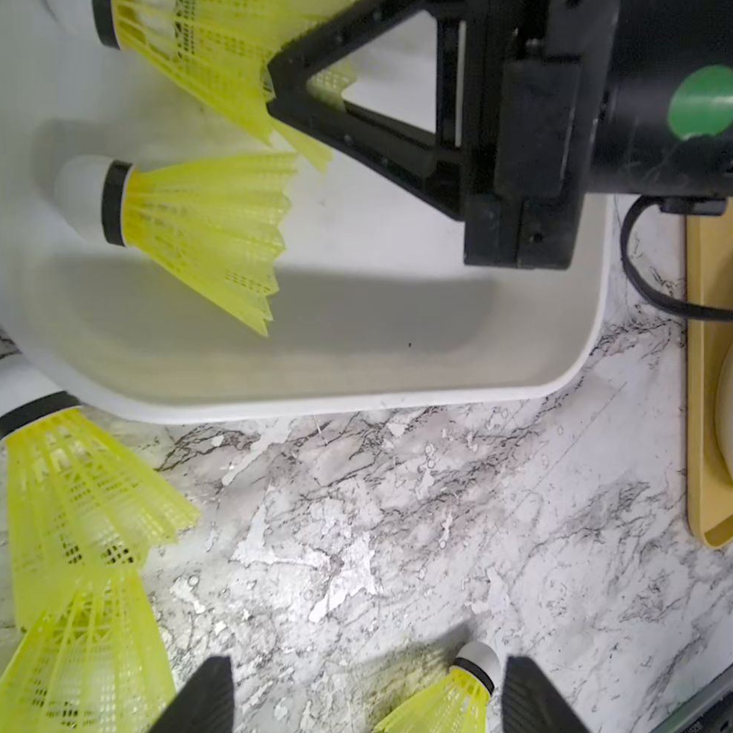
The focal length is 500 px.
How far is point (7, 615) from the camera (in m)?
0.19
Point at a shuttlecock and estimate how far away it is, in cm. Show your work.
Location: (202, 211)
Endpoints: (61, 211), (283, 245)
Size in pixels = sqrt((283 - 61)**2 + (245 - 211)**2) = 225 px
Physical size ~ 7.9 cm
Distance = focal length * physical size / size in pixels = 500 * 7.9 / 225 = 17.6 cm
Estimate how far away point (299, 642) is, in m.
0.25
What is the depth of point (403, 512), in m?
0.27
